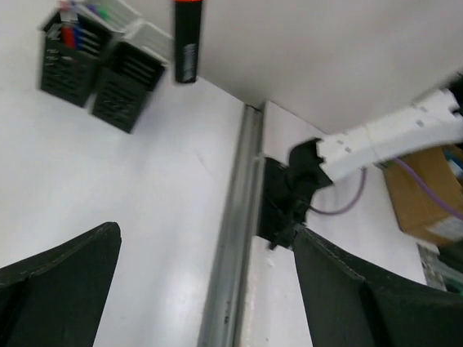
**Question:** The orange highlighter at (191, 34) right of the gripper? Yes or no?
**Answer:** no

**Question:** How far forward along the gripper's pointing direction does the orange highlighter at (191, 34) sit relative to the gripper's fingertips, in cm? No need to be exact. Write numbers in words.
**Answer:** nineteen centimetres

